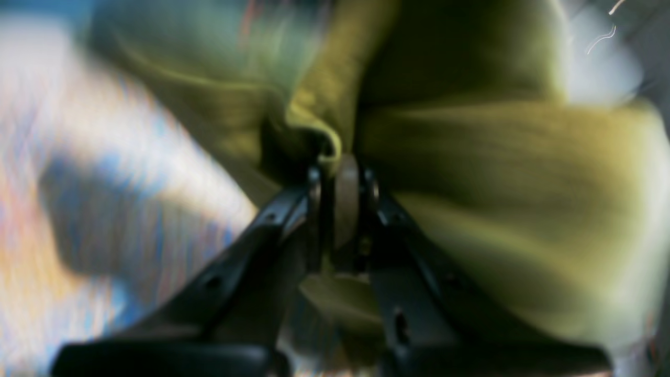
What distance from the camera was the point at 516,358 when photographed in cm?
3.9
